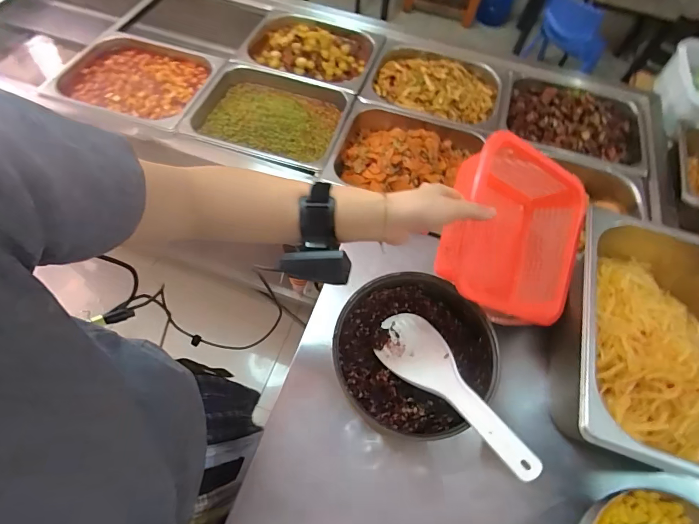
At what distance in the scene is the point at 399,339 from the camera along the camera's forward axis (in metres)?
0.526

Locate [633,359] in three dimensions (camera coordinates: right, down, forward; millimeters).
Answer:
(357, 123, 474)

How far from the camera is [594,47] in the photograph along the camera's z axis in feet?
5.962

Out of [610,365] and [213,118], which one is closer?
[610,365]

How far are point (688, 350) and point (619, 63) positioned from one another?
2416mm

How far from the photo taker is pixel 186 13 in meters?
1.087

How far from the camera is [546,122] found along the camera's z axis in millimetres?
847

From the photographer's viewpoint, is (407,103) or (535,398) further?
(407,103)

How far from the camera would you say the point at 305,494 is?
47.1cm

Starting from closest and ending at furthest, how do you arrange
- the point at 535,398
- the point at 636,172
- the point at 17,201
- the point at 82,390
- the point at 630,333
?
the point at 17,201 → the point at 82,390 → the point at 630,333 → the point at 535,398 → the point at 636,172

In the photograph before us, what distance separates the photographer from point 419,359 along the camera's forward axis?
498 millimetres

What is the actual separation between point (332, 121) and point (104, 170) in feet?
2.318

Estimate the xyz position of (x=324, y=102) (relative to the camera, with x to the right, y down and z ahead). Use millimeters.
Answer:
(-58, -374, 882)

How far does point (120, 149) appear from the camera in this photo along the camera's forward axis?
0.798 feet

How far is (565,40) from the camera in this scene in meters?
1.895

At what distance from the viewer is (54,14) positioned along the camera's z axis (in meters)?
1.166

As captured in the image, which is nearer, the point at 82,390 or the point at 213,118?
the point at 82,390

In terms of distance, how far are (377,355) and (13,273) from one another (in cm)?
41.1

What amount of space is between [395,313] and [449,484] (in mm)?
226

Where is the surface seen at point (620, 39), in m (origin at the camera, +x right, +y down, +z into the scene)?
(1.486, -1.220, 2.067)

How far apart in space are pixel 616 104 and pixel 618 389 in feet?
2.437

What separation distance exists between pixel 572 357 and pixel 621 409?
8.4 centimetres

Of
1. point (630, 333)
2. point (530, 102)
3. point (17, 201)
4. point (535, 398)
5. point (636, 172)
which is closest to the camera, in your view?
point (17, 201)
